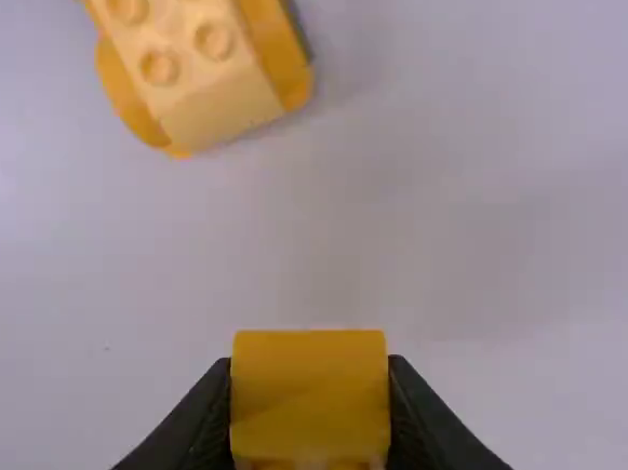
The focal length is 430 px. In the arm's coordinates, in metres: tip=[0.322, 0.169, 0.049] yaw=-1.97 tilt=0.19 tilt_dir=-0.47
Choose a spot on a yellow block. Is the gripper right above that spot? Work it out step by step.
Yellow block: pixel (310, 408)
Where the gripper would land: (314, 380)
Gap right in the image ≈ -0.001 m
Gap up in the image ≈ 0.002 m
Image right, in the arm's axes = (cos(yaw), sin(yaw)) = (cos(-1.97), sin(-1.97)) = (-0.389, -0.921)
Image up, in the arm's axes = (-sin(yaw), cos(yaw)) = (0.921, -0.389)
Move = gap right × image right + gap up × image up = -0.001 × (-0.389, -0.921) + 0.002 × (0.921, -0.389) = (0.002, 0.000) m
Goal = tip + move = (0.322, 0.169) + (0.002, 0.000) = (0.324, 0.169) m
Distance to move = √(0.002² + 0.000²) = 0.002 m
Lined up (within 0.02 m)? 0.002 < 0.02, so yes
